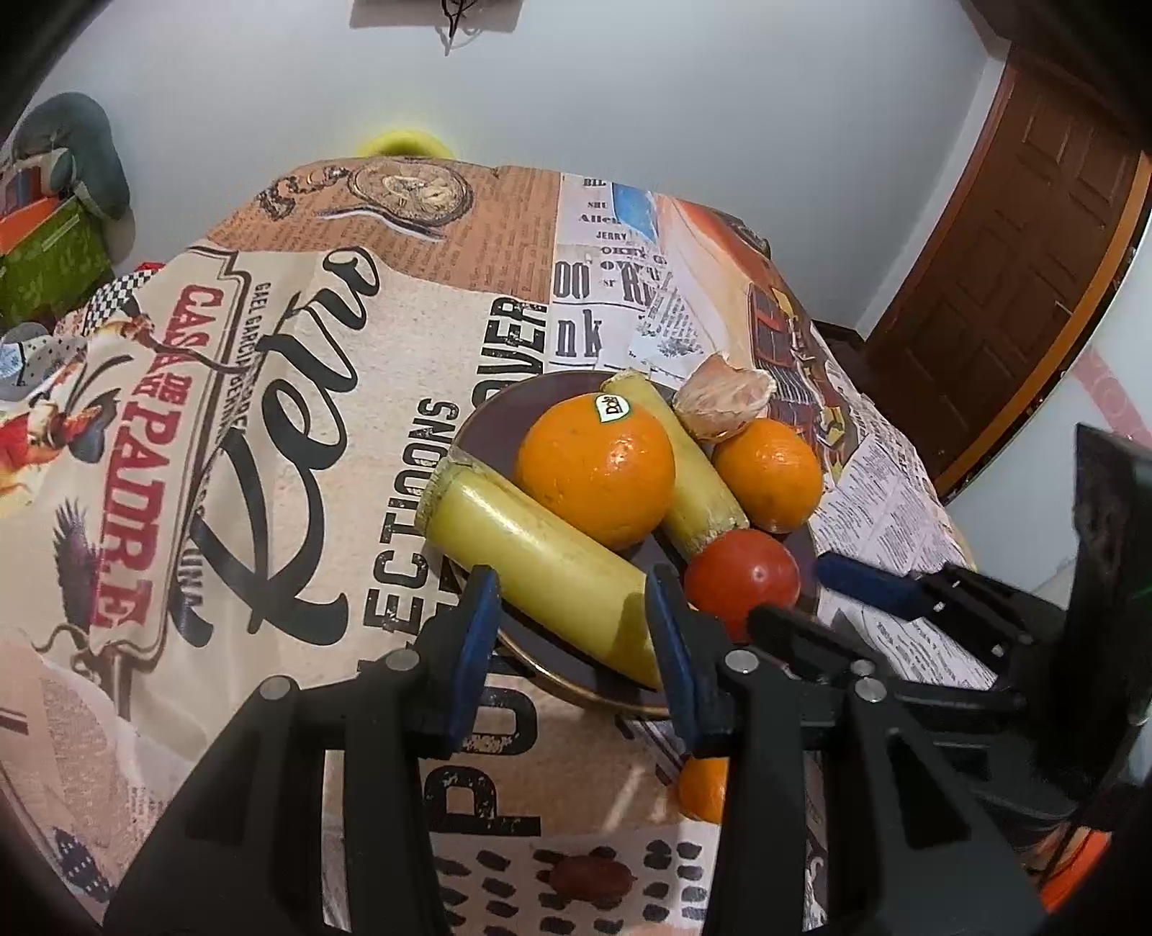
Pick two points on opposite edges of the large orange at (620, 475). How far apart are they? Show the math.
True size ~ 6.3 cm
Endpoints: (537, 420), (669, 508)
Apparent size = sqrt((669 - 537)**2 + (508 - 420)**2) = 159 px
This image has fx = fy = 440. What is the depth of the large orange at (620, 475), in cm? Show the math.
Distance = focal length * true size / apparent size = 440 * 6.3 / 159 = 17.4 cm
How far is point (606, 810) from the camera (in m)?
0.126
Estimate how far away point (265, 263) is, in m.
0.254
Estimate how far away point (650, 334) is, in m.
0.327
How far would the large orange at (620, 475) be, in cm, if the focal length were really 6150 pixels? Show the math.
Distance = focal length * true size / apparent size = 6150 * 6.3 / 159 = 243.7 cm
